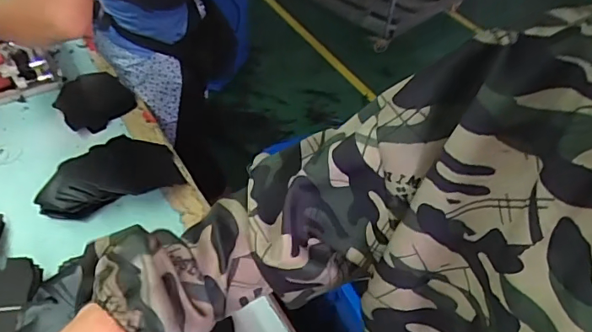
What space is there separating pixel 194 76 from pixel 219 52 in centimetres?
7.6

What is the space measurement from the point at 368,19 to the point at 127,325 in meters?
2.524

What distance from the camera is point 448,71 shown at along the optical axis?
0.290m

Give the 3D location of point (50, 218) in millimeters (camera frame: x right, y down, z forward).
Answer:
(-383, 82, 745)

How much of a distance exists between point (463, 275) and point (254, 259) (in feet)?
0.498

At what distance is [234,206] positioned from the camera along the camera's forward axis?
0.386 meters

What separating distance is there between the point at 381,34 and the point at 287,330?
2321 mm

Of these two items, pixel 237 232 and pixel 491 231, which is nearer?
pixel 491 231

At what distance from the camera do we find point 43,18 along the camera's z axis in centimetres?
66.2

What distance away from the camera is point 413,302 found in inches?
13.97

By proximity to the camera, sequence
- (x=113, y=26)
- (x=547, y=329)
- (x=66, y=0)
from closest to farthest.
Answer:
(x=547, y=329) → (x=66, y=0) → (x=113, y=26)

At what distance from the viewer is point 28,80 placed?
3.060 feet

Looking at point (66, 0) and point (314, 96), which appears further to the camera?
point (314, 96)

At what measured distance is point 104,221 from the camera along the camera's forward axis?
2.467 feet

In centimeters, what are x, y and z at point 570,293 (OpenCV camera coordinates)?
(14.1, 6.6, 24.6)

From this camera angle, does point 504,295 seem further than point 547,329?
Yes

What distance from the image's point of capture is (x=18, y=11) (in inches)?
26.13

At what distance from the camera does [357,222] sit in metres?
0.357

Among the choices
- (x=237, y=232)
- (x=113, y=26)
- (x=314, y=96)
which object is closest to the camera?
(x=237, y=232)

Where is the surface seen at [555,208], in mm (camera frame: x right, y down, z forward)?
(135, 22, 249)

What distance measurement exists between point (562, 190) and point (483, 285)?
92mm

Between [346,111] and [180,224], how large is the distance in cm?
164.4

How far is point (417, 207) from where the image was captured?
1.012 ft
